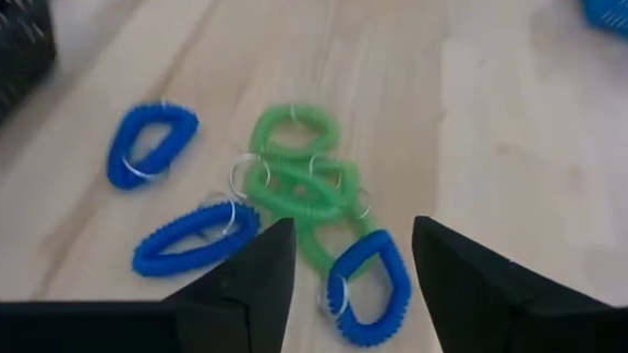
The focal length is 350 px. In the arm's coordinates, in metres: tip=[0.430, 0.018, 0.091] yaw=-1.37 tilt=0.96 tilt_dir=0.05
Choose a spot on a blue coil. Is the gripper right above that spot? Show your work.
Blue coil: at (131, 174)
Spot straight below the gripper: (302, 299)
Error right in the picture ≈ -0.096 m
Error up in the picture ≈ 0.055 m
Picture right, in the arm's axes = (cos(yaw), sin(yaw)) = (cos(-1.37), sin(-1.37)) = (0.199, -0.980)
Picture up, in the arm's axes = (-sin(yaw), cos(yaw)) = (0.980, 0.199)
Move = error right · picture right + error up · picture up = -0.096 · (0.199, -0.980) + 0.055 · (0.980, 0.199) = (0.035, 0.105) m
New position = tip + move = (0.430, 0.018) + (0.035, 0.105) = (0.465, 0.123) m
Length of the move = √(0.035² + 0.105²) = 0.111 m
Lined up (within 0.02 m)? 0.111 ≥ 0.02, so no
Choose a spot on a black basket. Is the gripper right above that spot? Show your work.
Black basket: at (9, 23)
Spot straight below the gripper: (302, 299)
Error right in the picture ≈ -0.158 m
Error up in the picture ≈ 0.108 m
Picture right, in the arm's axes = (cos(yaw), sin(yaw)) = (cos(-1.37), sin(-1.37)) = (0.199, -0.980)
Picture up, in the arm's axes = (-sin(yaw), cos(yaw)) = (0.980, 0.199)
Move = error right · picture right + error up · picture up = -0.158 · (0.199, -0.980) + 0.108 · (0.980, 0.199) = (0.074, 0.176) m
New position = tip + move = (0.430, 0.018) + (0.074, 0.176) = (0.504, 0.194) m
Length of the move = √(0.074² + 0.176²) = 0.191 m
Lined up (within 0.02 m)? 0.191 ≥ 0.02, so no
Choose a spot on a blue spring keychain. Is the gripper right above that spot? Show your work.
Blue spring keychain: at (365, 336)
Spot straight below the gripper: (302, 299)
Error right in the picture ≈ 0.031 m
Error up in the picture ≈ -0.017 m
Picture right, in the arm's axes = (cos(yaw), sin(yaw)) = (cos(-1.37), sin(-1.37)) = (0.199, -0.980)
Picture up, in the arm's axes = (-sin(yaw), cos(yaw)) = (0.980, 0.199)
Move = error right · picture right + error up · picture up = 0.031 · (0.199, -0.980) + (-0.017) · (0.980, 0.199) = (-0.010, -0.034) m
New position = tip + move = (0.430, 0.018) + (-0.010, -0.034) = (0.420, -0.016) m
Length of the move = √((-0.010)² + (-0.034)²) = 0.035 m
Lined up (within 0.02 m)? 0.035 ≥ 0.02, so no
